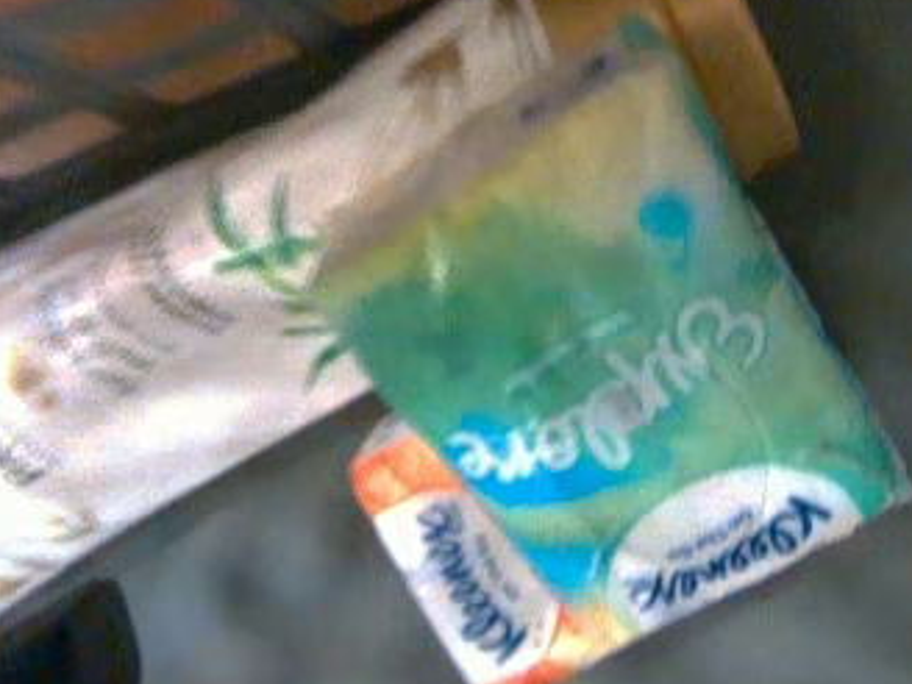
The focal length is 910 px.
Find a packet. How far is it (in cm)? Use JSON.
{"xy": [565, 307], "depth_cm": 10.4}
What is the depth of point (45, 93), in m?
0.139
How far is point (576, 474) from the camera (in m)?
0.111
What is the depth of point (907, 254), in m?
0.169
